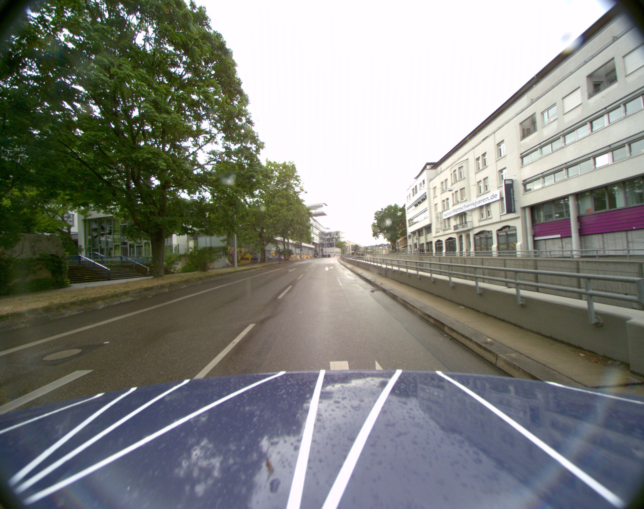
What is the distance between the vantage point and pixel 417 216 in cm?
5396

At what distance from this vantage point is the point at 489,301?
14.3ft

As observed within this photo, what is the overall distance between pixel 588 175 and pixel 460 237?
61.2ft

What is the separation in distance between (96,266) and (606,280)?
34.6m

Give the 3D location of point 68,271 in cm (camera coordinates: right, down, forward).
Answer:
(-1697, 96, 1505)

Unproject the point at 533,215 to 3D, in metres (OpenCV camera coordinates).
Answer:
(23.50, -4.69, 25.32)

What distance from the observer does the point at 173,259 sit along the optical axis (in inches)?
1022

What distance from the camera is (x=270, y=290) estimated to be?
35.9ft

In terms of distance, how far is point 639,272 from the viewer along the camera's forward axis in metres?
8.04

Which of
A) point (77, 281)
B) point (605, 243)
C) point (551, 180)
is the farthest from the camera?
point (551, 180)

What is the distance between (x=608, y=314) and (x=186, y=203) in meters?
23.0

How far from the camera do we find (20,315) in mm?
6203

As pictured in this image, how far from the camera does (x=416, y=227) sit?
55.6 m

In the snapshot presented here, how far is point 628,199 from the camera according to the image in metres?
17.7

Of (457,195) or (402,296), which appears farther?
(457,195)

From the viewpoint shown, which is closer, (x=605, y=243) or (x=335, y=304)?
(x=335, y=304)

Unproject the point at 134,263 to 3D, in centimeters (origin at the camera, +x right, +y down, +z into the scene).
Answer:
(-2054, 66, 2454)

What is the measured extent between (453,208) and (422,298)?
125 feet

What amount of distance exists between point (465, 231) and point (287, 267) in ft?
93.3

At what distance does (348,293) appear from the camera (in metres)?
9.30

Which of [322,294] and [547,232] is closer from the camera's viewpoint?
[322,294]

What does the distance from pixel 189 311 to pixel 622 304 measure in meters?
15.7

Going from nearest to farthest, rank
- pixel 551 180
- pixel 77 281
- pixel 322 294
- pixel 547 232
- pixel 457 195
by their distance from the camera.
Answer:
1. pixel 322 294
2. pixel 77 281
3. pixel 547 232
4. pixel 551 180
5. pixel 457 195
